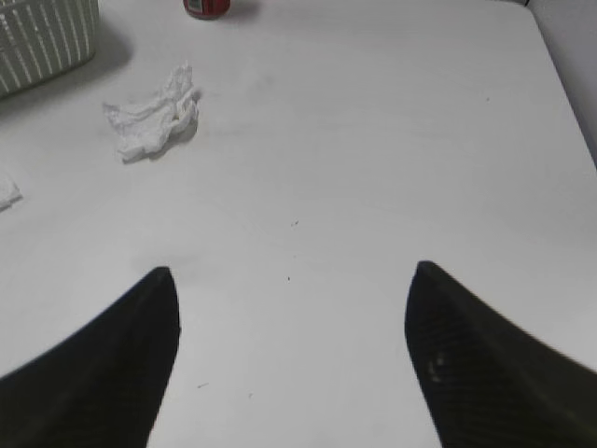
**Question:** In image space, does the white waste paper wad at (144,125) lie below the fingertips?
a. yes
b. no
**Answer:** b

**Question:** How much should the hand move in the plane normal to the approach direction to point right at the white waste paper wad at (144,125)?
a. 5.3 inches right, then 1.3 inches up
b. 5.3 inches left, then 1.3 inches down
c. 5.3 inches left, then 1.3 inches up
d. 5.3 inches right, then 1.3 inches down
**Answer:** b

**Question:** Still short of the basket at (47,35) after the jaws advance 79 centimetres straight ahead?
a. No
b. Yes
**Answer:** a

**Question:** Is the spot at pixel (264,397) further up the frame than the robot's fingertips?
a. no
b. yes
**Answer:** a

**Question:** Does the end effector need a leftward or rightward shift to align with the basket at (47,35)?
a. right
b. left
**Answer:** b

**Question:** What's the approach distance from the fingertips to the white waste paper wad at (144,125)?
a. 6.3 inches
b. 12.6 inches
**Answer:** b

